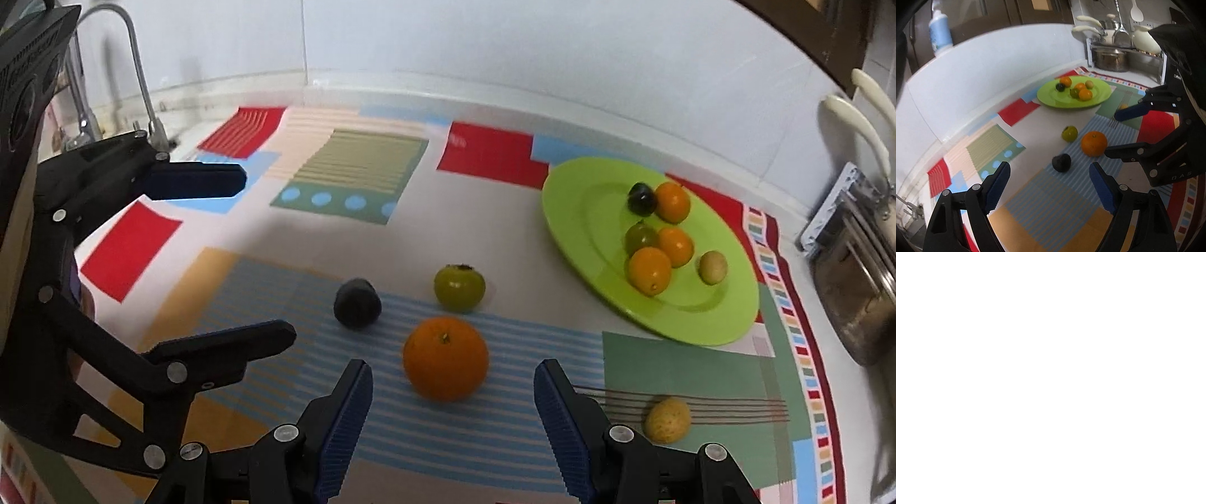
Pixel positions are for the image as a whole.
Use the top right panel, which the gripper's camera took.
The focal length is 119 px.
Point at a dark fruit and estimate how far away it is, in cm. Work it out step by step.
Location: (1061, 163)
Opposite edges: (1052, 167), (1071, 160)
Apparent size = √((1071 − 1052)² + (167 − 160)²) = 20 px
Real size ≈ 2.8 cm
Depth = focal length × real size / apparent size = 119 × 2.8 / 20 = 16.7 cm
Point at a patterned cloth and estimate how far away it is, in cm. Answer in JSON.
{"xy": [1043, 209], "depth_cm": 13.2}
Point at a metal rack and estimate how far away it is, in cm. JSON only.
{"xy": [1136, 51], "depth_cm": 32.1}
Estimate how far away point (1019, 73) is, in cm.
33.2
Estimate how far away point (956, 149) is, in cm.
24.2
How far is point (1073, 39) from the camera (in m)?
0.419
